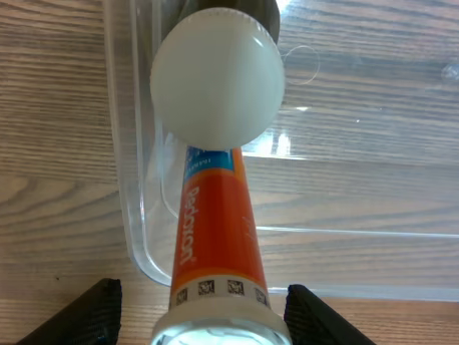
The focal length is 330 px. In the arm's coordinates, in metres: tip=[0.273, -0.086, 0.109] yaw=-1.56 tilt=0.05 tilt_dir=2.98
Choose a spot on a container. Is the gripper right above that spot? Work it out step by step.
Container: at (384, 158)
Where the gripper would land: (202, 142)
Error right in the image ~ 0.114 m
Error up in the image ~ -0.008 m
Image right, in the arm's axes = (cos(yaw), sin(yaw)) = (cos(-1.56), sin(-1.56)) = (0.011, -1.000)
Image up, in the arm's axes = (-sin(yaw), cos(yaw)) = (1.000, 0.011)
Move = error right * image right + error up * image up = 0.114 * (0.011, -1.000) + (-0.008) * (1.000, 0.011) = (-0.007, -0.114) m
Target = tip + move = (0.273, -0.086) + (-0.007, -0.114) = (0.266, -0.200) m
Distance to move = sqrt((-0.007)**2 + (-0.114)**2) = 0.114 m
Lined up (within 0.02 m)? 0.114 >= 0.02, so no
